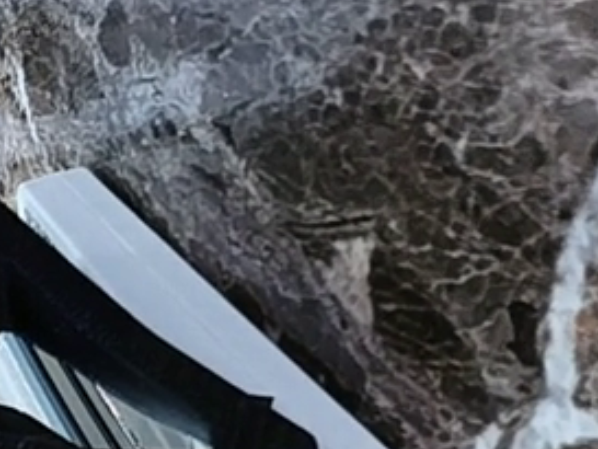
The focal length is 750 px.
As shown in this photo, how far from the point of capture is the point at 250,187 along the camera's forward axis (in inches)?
5.22

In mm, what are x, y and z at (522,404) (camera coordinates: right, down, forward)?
(29, 23, 93)

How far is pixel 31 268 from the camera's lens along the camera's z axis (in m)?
0.118

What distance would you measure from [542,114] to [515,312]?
0.99 inches

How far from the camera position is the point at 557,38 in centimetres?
7.6

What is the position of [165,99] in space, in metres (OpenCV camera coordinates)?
(-0.027, -0.026, 0.150)

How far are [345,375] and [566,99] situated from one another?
6.4cm

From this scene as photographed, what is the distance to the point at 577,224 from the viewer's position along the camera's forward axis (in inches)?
3.15

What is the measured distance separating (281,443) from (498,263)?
4.2 cm

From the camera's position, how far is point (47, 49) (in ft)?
0.657

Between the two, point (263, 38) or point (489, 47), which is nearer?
point (489, 47)

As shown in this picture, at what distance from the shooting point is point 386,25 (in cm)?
9.6

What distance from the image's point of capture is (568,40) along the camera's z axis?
0.247ft

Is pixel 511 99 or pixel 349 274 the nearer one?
pixel 511 99

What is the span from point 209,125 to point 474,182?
2.48 inches

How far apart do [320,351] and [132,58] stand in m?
0.076

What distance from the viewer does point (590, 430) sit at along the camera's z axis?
0.085m

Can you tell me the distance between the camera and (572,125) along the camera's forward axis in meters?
0.078

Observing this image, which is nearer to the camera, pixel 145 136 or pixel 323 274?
pixel 323 274

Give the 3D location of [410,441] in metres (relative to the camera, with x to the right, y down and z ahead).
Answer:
(0.018, 0.034, 0.114)

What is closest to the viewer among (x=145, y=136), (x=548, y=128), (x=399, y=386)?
(x=548, y=128)

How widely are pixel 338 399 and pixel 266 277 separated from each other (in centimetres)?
2.6

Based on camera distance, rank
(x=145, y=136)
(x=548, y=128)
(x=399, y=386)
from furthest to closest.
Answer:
1. (x=145, y=136)
2. (x=399, y=386)
3. (x=548, y=128)
